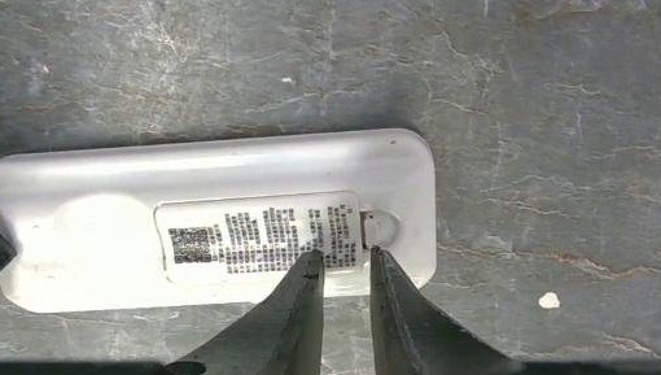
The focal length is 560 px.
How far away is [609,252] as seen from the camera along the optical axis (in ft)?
0.587

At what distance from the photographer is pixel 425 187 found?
0.538ft

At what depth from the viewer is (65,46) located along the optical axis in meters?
0.162

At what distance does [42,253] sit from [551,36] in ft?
0.530

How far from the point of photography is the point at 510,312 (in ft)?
0.614

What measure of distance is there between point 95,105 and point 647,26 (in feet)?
0.529

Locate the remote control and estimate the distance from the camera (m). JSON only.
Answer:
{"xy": [206, 216], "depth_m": 0.163}

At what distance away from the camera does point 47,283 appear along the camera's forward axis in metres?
0.173

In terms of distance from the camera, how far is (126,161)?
0.164 metres

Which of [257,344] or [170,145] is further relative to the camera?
[170,145]

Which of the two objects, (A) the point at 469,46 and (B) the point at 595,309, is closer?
(A) the point at 469,46

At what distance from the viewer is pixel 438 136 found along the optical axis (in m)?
0.168

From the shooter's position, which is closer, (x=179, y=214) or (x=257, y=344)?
(x=257, y=344)

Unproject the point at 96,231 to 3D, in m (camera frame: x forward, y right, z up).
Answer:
(0.166, -0.068, -0.013)

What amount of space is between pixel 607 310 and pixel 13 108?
0.200m

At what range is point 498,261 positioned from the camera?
0.594ft

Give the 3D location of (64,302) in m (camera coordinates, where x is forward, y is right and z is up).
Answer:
(0.176, -0.083, -0.036)

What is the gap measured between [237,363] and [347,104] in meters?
0.104
